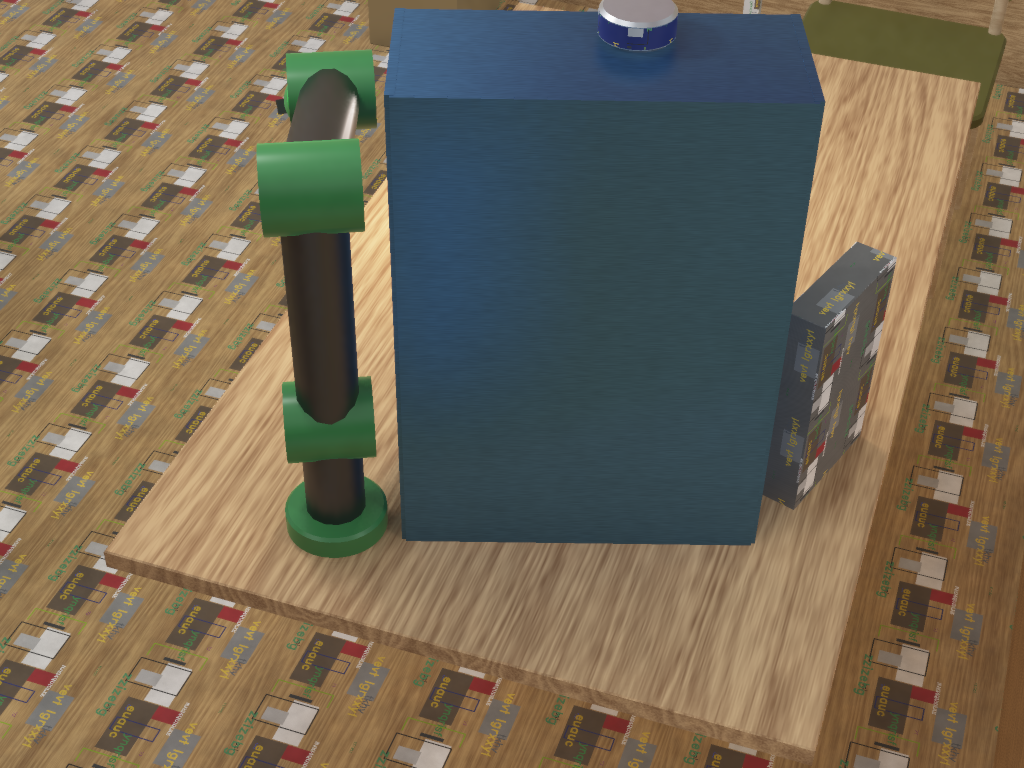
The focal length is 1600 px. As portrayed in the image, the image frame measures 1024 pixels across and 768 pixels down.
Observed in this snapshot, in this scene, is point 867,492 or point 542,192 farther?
point 867,492

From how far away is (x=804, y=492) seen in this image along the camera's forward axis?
2097 millimetres

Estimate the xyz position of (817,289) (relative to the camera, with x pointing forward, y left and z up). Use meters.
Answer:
(1.957, -0.373, 0.115)

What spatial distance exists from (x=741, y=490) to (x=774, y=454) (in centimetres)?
10.5

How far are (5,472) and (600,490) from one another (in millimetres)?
1546

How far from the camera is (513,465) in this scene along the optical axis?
195.3cm

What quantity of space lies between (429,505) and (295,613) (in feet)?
0.690

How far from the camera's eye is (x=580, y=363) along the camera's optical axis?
72.82 inches

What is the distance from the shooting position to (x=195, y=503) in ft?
6.838

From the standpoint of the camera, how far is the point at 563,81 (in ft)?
5.435

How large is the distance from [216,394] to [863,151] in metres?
1.374

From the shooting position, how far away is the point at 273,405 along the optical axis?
7.333ft

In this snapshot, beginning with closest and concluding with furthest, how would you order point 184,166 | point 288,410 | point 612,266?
point 612,266, point 288,410, point 184,166

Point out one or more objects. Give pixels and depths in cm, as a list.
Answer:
- box [827, 371]: 196.8 cm

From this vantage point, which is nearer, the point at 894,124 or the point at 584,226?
the point at 584,226

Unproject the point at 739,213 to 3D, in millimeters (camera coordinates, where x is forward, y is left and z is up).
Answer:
(1716, -243, 182)

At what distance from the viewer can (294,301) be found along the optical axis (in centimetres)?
177.3

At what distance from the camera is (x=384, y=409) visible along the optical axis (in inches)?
87.89
